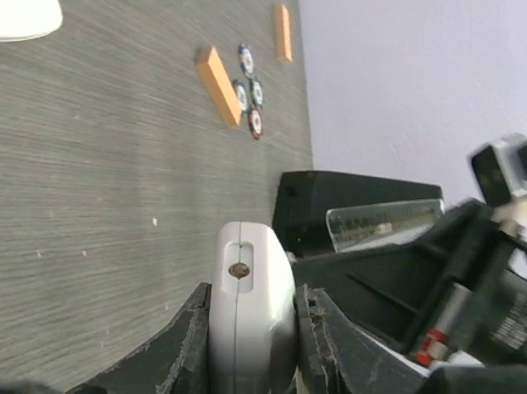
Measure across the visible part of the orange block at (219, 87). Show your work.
Real span ≈ 7.9 cm
Endpoints: (201, 48), (237, 125)
Apparent span = √((237 - 201)² + (125 - 48)²) = 85 px
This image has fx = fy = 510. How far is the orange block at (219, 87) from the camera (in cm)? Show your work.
Depth = focal length · real span / apparent span = 510 · 7.9 / 85 = 47.4 cm
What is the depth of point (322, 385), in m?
0.085
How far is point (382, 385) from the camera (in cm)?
7.7
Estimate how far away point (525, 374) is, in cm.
3.7
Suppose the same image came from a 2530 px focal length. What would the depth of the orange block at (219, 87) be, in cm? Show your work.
Depth = focal length · real span / apparent span = 2530 · 7.9 / 85 = 235.1 cm
